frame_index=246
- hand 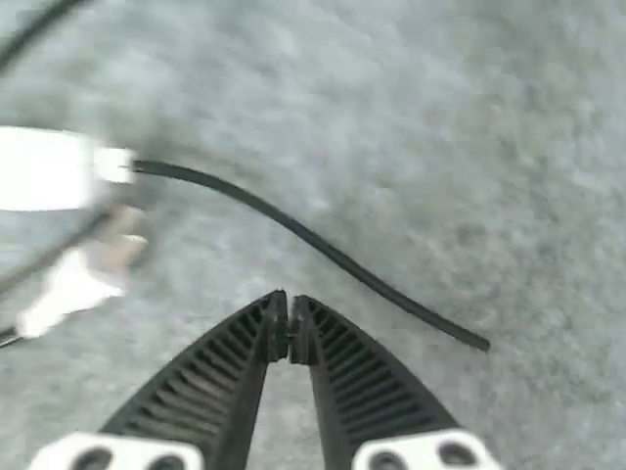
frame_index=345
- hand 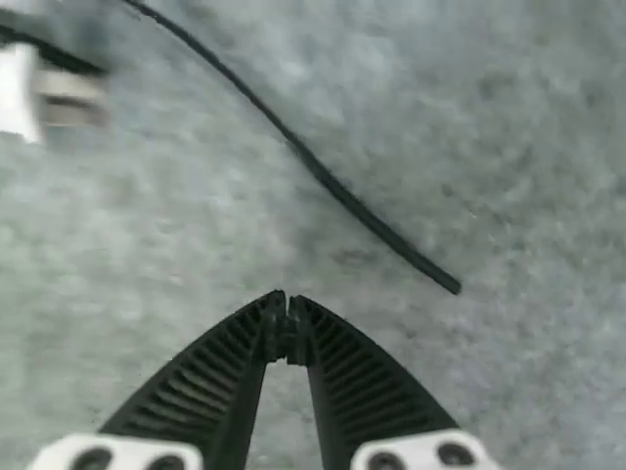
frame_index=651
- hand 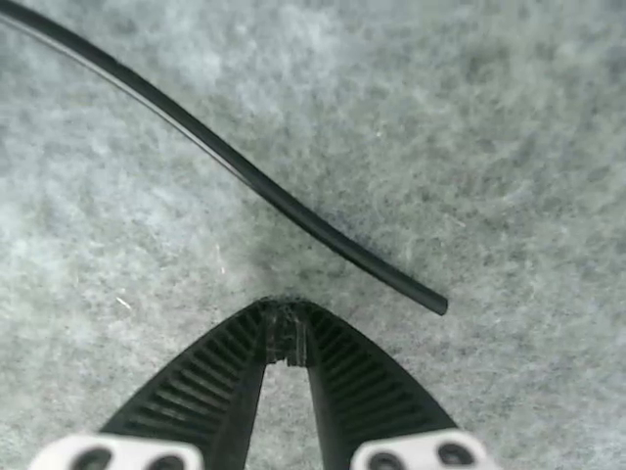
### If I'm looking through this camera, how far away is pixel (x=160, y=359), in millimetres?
Pixel (x=160, y=359) lies at roughly 161 mm from the camera.

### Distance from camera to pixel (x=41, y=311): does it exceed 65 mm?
yes

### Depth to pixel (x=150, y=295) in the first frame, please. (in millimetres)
The range from the camera to pixel (x=150, y=295) in the first frame is 149 mm.

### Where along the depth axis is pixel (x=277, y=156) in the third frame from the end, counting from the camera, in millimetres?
From the lens, pixel (x=277, y=156) in the third frame from the end is about 144 mm away.

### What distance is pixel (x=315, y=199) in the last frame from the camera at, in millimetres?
The range from the camera to pixel (x=315, y=199) in the last frame is 135 mm.

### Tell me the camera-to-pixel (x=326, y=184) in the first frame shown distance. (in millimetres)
Looking through the camera, pixel (x=326, y=184) in the first frame shown is about 146 mm away.

